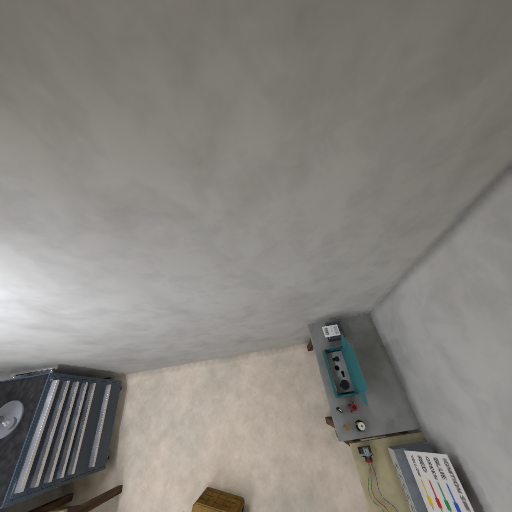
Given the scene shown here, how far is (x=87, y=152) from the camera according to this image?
451 mm

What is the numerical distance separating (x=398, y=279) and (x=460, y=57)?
1084mm

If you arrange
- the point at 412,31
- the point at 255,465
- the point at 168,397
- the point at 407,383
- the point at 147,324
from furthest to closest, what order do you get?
1. the point at 168,397
2. the point at 255,465
3. the point at 407,383
4. the point at 147,324
5. the point at 412,31

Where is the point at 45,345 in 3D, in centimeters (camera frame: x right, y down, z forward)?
(-130.8, 55.6, 134.1)

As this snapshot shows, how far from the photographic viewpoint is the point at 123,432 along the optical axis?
7.007 feet

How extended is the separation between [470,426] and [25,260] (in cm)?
186.4

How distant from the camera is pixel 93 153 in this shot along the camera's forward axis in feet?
1.489

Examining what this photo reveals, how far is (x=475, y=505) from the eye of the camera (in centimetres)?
100.7

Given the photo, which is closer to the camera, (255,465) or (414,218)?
(414,218)

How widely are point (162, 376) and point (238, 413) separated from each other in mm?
923

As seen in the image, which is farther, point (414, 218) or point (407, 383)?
point (407, 383)

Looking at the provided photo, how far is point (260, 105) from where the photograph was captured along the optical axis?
0.424m

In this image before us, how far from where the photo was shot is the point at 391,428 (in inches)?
52.02

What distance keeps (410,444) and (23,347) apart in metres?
2.372

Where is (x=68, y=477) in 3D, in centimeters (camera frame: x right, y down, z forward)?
(-137.3, 162.2, 158.1)

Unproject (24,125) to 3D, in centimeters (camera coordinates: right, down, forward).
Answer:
(-42.6, -24.0, 39.7)

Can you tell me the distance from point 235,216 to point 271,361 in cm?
211.6

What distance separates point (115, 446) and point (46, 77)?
2925 mm

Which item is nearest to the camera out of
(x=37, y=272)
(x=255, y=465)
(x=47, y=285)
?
(x=37, y=272)

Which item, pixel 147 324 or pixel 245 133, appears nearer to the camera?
pixel 245 133

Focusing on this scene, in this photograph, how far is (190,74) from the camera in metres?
0.370

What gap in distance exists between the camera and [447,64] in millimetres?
410

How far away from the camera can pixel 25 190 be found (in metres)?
0.500
